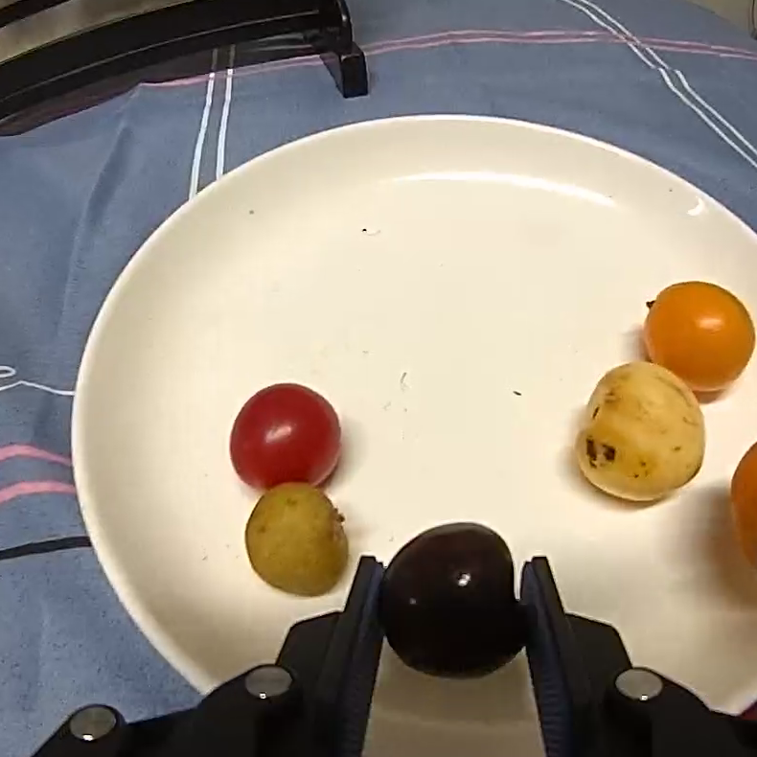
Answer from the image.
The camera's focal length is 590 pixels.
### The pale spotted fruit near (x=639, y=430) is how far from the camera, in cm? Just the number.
15.0

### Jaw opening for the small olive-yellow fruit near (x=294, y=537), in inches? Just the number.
1.0

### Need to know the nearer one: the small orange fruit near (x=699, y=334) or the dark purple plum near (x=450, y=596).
dark purple plum

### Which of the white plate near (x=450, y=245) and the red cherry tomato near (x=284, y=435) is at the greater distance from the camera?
white plate

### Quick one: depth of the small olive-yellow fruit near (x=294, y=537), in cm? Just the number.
13.6

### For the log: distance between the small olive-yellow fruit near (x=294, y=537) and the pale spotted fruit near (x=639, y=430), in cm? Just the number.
9.2

